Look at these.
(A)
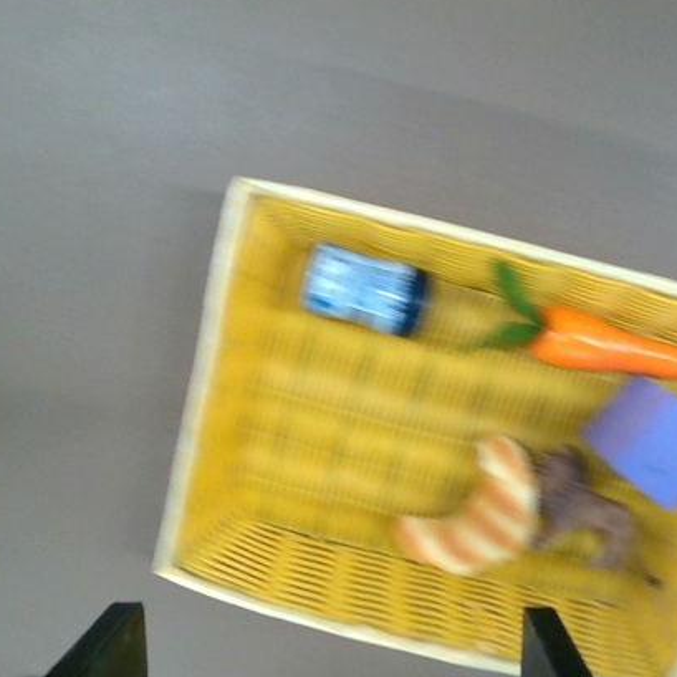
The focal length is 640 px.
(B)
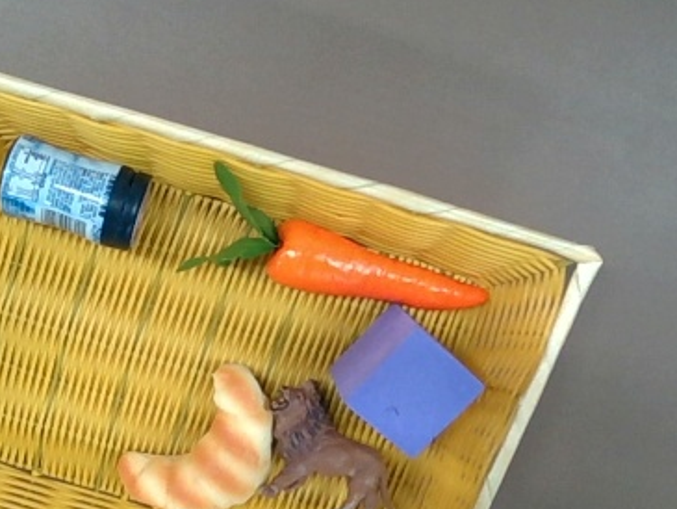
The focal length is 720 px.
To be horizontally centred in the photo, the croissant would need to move right.
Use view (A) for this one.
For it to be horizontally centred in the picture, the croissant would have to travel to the left.
